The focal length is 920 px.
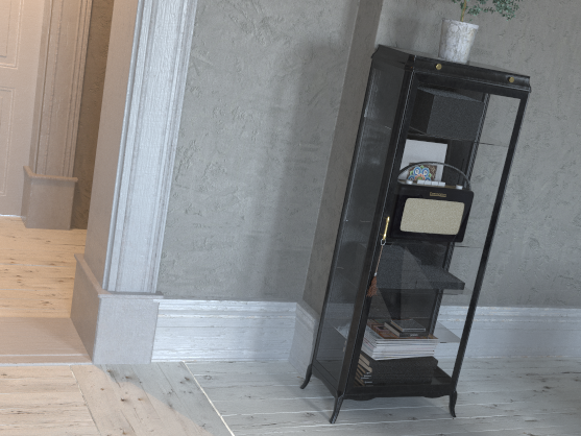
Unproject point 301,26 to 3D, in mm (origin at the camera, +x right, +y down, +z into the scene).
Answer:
(50, -765, 3780)

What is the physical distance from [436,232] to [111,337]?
138 cm

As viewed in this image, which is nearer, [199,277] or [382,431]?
[382,431]

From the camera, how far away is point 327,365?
376cm

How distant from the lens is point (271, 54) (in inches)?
148

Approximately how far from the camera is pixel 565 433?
12.8ft

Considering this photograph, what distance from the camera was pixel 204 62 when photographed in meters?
3.67

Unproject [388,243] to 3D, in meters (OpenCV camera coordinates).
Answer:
(0.37, 0.10, 3.50)

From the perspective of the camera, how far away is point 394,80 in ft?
11.2

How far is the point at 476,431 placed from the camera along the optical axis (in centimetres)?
379

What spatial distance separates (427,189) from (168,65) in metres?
1.09

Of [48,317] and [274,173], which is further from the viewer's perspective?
[48,317]

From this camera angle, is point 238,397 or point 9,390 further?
point 238,397

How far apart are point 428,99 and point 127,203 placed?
4.06 feet

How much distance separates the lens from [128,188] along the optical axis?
3.69 m

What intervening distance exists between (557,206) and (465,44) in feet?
4.69

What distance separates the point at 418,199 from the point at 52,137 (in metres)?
2.61

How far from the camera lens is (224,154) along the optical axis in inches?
150

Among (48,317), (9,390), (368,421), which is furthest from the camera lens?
(48,317)

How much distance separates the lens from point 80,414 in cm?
340

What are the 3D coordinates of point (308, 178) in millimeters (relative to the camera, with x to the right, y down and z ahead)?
(78, -166, 3994)

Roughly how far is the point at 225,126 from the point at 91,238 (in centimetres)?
77

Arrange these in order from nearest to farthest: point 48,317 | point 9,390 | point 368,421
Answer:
point 9,390
point 368,421
point 48,317
